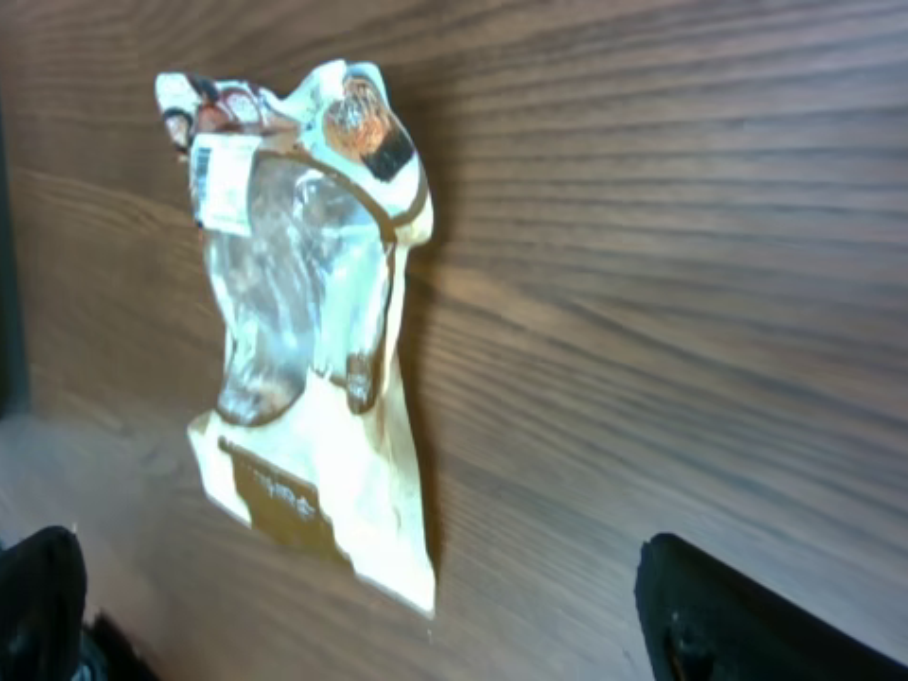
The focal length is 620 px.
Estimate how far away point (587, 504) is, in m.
0.206
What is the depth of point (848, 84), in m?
0.144
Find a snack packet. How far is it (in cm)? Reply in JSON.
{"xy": [311, 195], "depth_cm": 22.1}
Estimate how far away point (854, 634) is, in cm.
16.2
